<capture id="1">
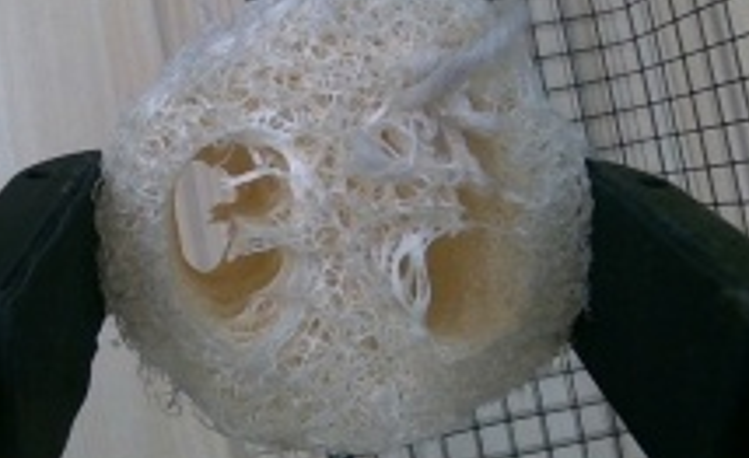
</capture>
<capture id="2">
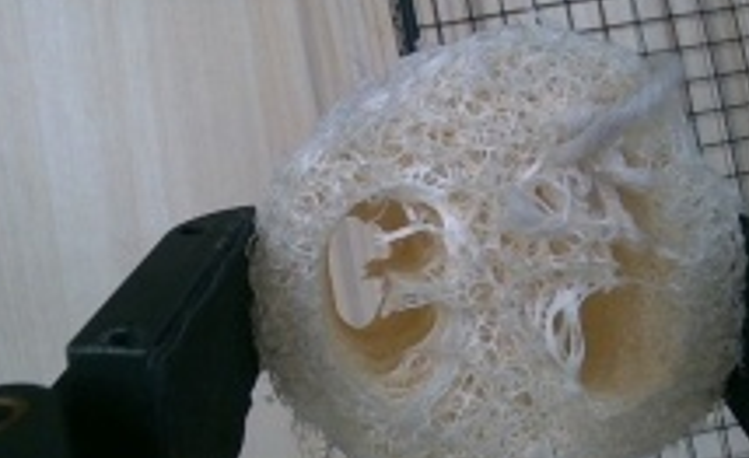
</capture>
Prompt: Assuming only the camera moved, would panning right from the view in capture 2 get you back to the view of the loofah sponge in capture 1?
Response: Yes

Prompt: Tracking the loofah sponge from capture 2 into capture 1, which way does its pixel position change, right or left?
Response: Left

